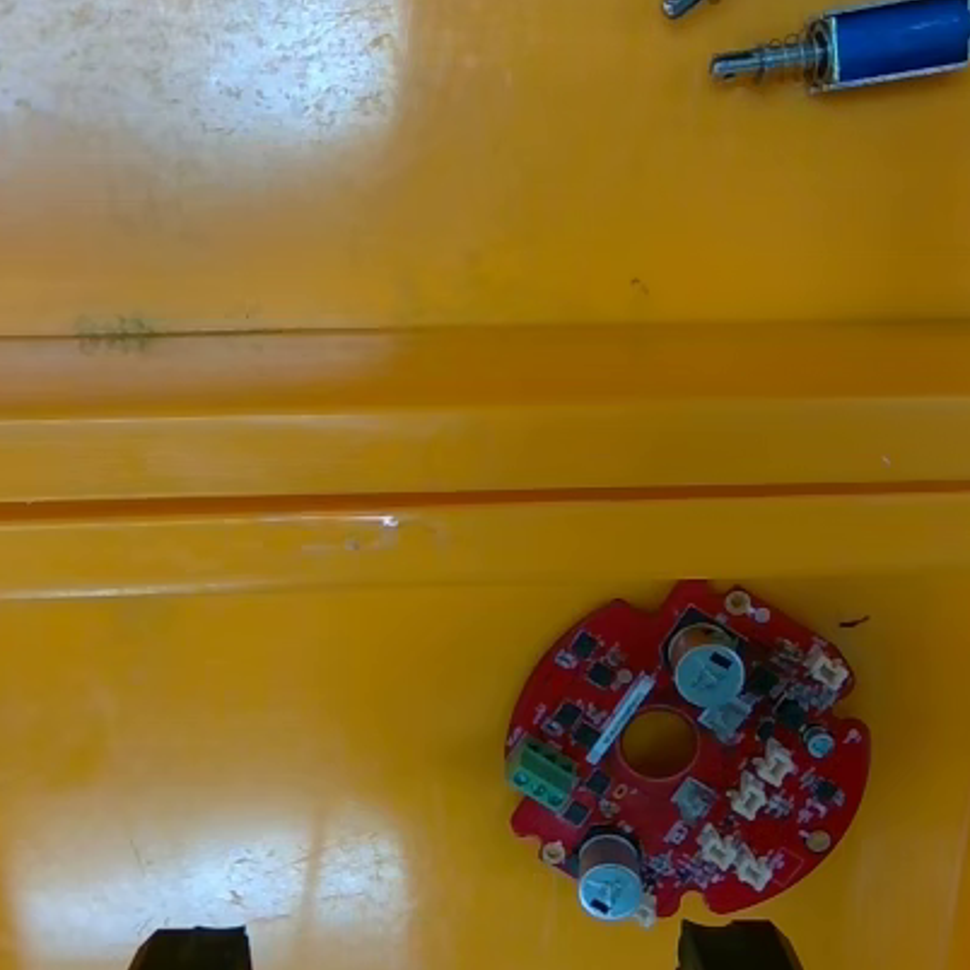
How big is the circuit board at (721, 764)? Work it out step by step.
Physical size ≈ 9.2 cm
Opposite edges: (534, 671), (845, 827)
Apparent size = √((845 - 534)² + (827 - 671)²) = 348 px
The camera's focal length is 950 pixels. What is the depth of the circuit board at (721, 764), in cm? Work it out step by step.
Depth = focal length × physical size / apparent size = 950 × 9.2 / 348 = 25.1 cm
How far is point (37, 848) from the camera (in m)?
0.256
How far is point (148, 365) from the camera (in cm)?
19.7
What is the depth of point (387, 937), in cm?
26.9
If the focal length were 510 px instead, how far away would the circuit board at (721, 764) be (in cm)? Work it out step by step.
Depth = focal length × physical size / apparent size = 510 × 9.2 / 348 = 13.5 cm
